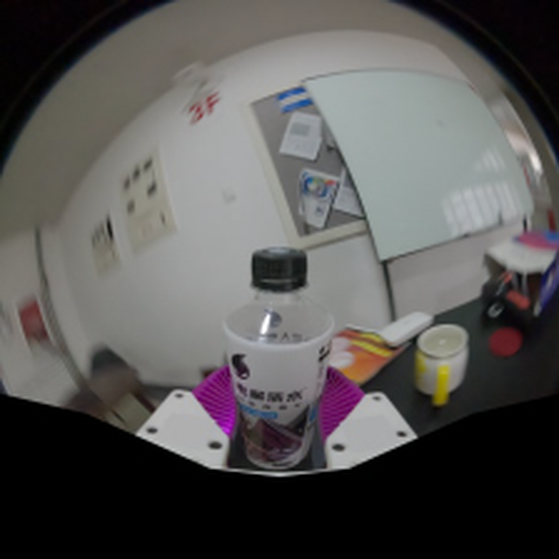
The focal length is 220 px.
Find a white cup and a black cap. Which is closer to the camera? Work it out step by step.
White cup: pixel (442, 348), depth ≈ 24.3 cm
Black cap: pixel (278, 268), depth ≈ 9.7 cm
Depths: 9.7 < 24.3
Closer: black cap
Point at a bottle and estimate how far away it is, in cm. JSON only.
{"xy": [278, 363], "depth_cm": 9.1}
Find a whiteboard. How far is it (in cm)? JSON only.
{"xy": [425, 155], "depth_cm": 60.0}
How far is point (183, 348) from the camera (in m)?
1.605
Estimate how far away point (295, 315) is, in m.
0.101
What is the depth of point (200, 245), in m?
1.352
